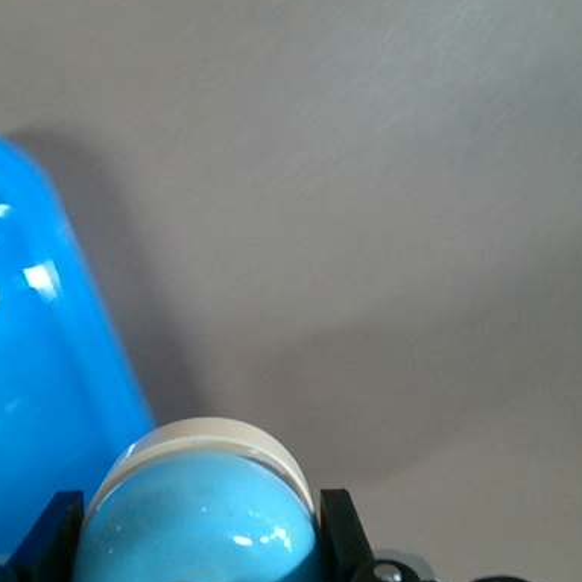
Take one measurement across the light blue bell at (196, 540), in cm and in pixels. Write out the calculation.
Physical span ≈ 5.3 cm
Endpoints: (79, 540), (319, 540)
Span in pixels = 319 - 79 = 240 px
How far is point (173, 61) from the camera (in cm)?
22.4
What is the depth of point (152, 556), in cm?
11.9
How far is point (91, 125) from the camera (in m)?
0.227
